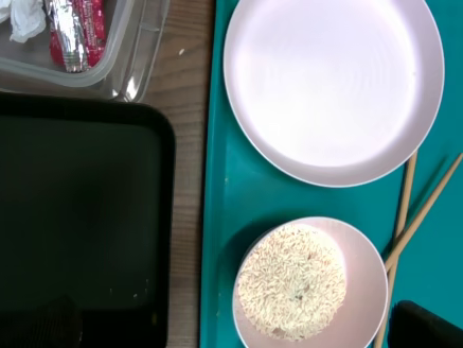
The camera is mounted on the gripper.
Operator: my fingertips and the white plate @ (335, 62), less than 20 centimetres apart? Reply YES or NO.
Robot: NO.
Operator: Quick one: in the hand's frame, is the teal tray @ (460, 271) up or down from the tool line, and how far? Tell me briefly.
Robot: Move the gripper 14.0 centimetres down.
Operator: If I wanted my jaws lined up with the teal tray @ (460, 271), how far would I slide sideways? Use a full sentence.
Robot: The TCP must translate sideways to align with the teal tray, by 21.5 centimetres to the right.
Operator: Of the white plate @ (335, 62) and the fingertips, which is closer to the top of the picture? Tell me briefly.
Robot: The white plate @ (335, 62) is nearer the top of the picture than the fingertips.
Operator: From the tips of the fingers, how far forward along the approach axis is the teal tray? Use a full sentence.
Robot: Along where the gripper points, the separation between its tips and the teal tray is 19.0 centimetres.
